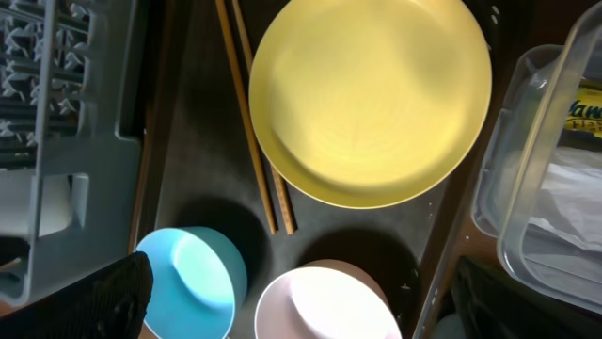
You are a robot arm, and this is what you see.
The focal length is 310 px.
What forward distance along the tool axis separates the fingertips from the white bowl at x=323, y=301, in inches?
5.1 inches
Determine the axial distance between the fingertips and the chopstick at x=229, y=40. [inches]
9.4 inches
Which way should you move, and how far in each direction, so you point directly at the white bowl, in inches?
0.9 inches to the right, then 6.0 inches down
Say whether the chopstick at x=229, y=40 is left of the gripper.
Yes
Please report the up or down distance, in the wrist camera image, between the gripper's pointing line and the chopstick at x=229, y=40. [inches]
2.4 inches up
